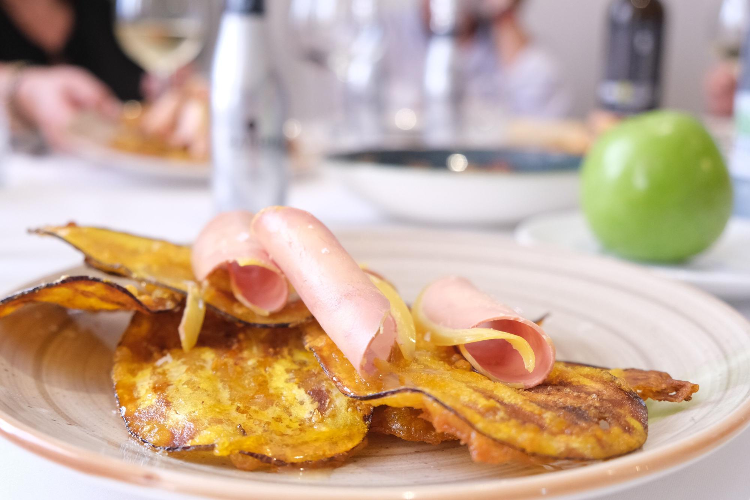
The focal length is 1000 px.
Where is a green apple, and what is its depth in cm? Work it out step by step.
Location: (656, 187)
Edge pixels: (633, 117), (680, 259)
Apparent size = sqrt((680 - 633)**2 + (259 - 117)**2) = 150 px
Physical size ~ 7.9 cm
Distance from the camera = focal length * physical size / apparent size = 1000 * 7.9 / 150 = 52.7 cm
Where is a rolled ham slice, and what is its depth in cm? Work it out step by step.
Location: (329, 285)
Edge pixels: (269, 208), (386, 358)
Apparent size = sqrt((386 - 269)**2 + (358 - 208)**2) = 190 px
Physical size ~ 6.9 cm
Distance from the camera = focal length * physical size / apparent size = 1000 * 6.9 / 190 = 36.3 cm
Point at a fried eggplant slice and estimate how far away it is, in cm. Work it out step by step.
Location: (499, 407)
Edge pixels: (307, 347), (646, 431)
Apparent size = sqrt((646 - 307)**2 + (431 - 347)**2) = 349 px
Physical size ~ 11.6 cm
Distance from the camera = focal length * physical size / apparent size = 1000 * 11.6 / 349 = 33.2 cm
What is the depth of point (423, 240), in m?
0.48
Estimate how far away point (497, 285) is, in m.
0.45
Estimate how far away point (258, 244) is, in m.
0.39
